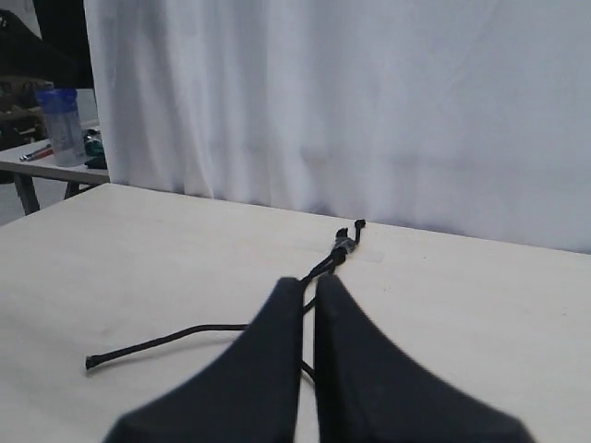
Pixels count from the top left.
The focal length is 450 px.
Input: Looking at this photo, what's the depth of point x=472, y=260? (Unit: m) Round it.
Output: 0.64 m
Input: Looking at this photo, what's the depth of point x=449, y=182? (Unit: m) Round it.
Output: 0.70 m
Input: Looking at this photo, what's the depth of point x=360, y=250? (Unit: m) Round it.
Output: 0.68 m
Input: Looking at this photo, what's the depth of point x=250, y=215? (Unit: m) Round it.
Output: 0.82 m
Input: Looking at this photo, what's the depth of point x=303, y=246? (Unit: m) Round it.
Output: 0.70 m
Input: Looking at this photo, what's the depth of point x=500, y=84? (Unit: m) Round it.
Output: 0.61 m
